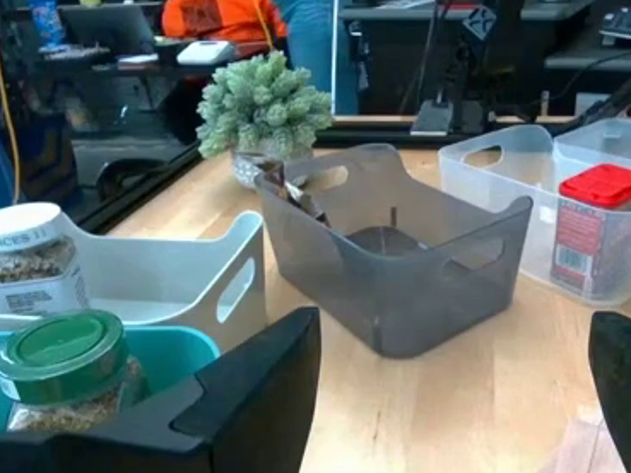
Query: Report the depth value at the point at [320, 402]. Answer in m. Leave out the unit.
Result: 0.34
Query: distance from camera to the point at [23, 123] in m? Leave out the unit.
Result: 2.75
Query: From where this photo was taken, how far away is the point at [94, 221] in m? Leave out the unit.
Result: 0.59
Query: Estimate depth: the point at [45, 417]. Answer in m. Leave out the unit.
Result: 0.22
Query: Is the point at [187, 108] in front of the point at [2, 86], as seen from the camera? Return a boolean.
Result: False
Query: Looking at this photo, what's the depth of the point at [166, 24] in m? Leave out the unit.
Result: 2.40
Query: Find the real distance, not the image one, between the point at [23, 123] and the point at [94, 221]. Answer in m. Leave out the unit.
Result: 2.48
